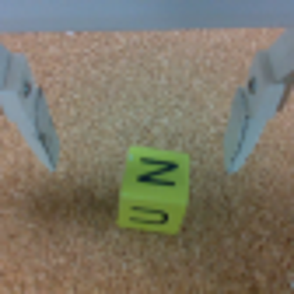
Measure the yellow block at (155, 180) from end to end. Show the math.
Physical span ~ 4.5 cm
Edges: (149, 230), (160, 151)
Span in pixels = sqrt((160 - 149)**2 + (230 - 151)**2) = 80 px
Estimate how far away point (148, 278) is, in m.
0.193
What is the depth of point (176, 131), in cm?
25.8
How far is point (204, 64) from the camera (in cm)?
30.7
